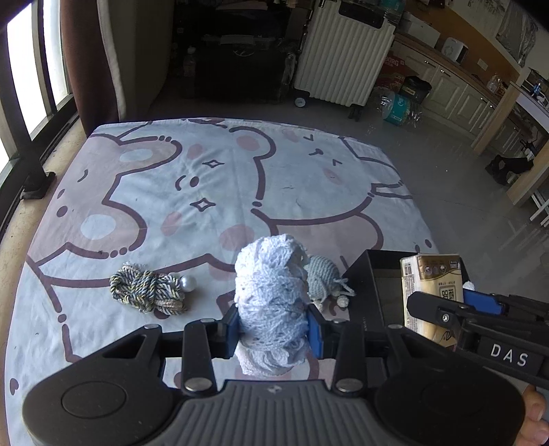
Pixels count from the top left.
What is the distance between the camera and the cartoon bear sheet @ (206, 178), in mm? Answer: 388 millimetres.
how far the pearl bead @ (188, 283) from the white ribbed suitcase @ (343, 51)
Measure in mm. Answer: 1040 millimetres.
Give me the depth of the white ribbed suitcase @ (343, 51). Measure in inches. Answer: 30.2 inches.
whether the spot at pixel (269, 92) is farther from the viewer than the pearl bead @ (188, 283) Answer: Yes.
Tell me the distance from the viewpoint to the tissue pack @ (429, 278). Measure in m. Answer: 0.152 metres.
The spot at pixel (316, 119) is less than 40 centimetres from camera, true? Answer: No.
